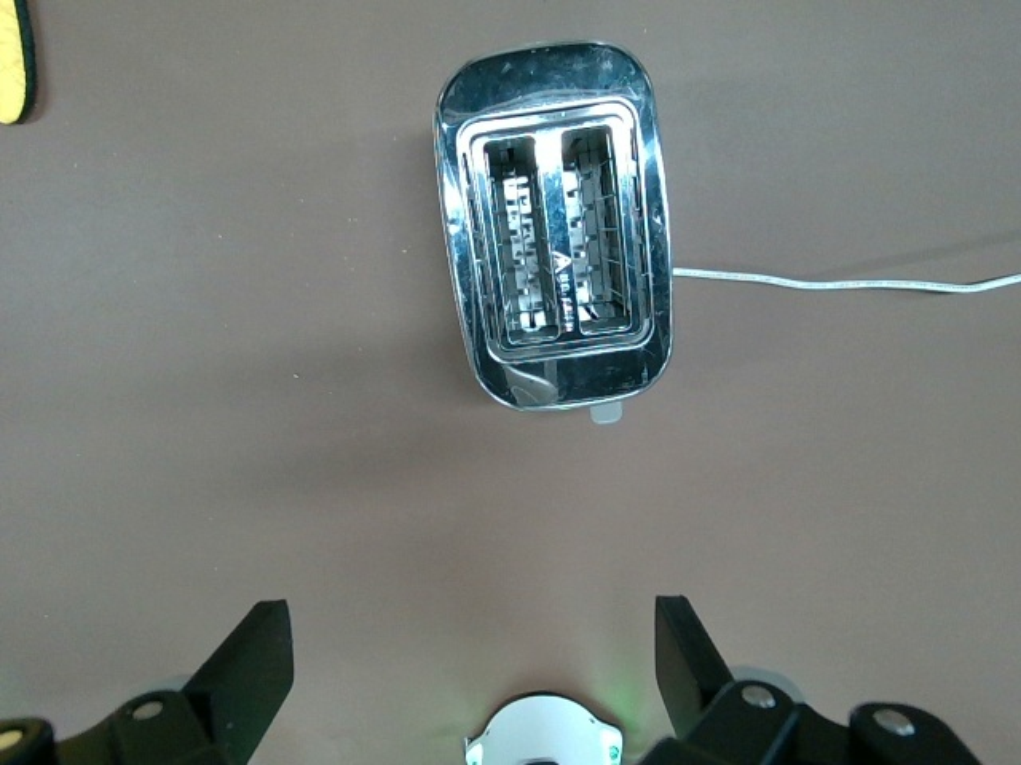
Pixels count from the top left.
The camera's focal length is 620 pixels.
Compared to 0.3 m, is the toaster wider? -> no
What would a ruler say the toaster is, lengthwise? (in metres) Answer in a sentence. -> It comes to about 0.246 m.
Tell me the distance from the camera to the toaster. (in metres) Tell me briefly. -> About 0.427 m from the camera.
